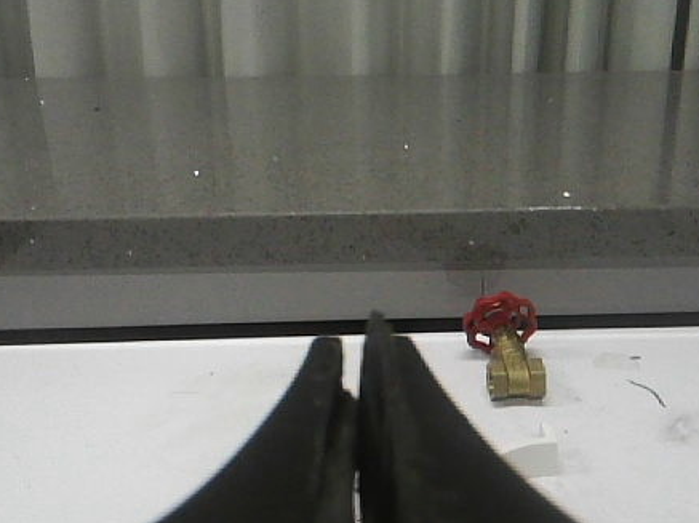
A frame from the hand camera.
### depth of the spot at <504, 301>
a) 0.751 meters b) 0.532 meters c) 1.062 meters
b)

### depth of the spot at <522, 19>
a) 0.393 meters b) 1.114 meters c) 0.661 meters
b)

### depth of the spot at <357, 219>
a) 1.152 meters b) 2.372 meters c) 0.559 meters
c)

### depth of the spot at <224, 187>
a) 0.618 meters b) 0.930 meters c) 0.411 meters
a)

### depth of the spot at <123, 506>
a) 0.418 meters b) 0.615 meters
a)

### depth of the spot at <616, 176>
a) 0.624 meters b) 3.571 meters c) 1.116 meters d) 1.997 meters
a)

